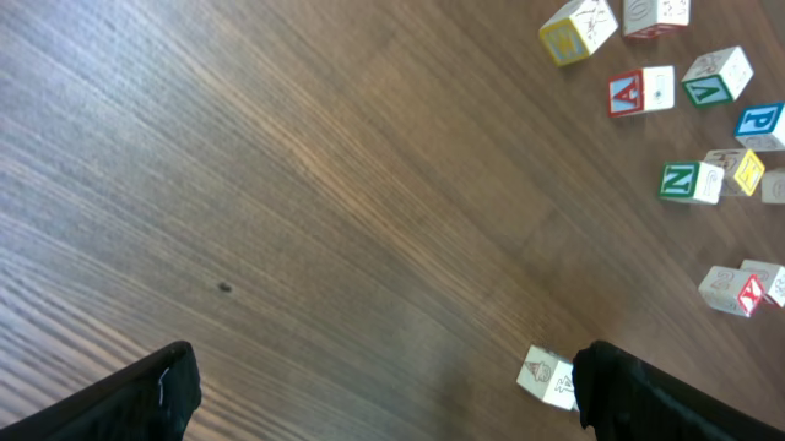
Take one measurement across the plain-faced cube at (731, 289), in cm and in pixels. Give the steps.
Physical span ≈ 3.9 cm
Edge pixels: (726, 312), (736, 270)
Span in the image = √((736 − 726)² + (312 − 270)²) = 43 px
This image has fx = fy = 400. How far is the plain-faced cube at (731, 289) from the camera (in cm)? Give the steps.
Depth = focal length × physical span / span in the image = 400 × 3.9 / 43 = 36.3 cm
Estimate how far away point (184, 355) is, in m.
0.090
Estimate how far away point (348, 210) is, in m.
0.236
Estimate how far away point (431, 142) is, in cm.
25.1
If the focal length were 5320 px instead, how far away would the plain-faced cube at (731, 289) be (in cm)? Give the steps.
Depth = focal length × physical span / span in the image = 5320 × 3.9 / 43 = 482.5 cm
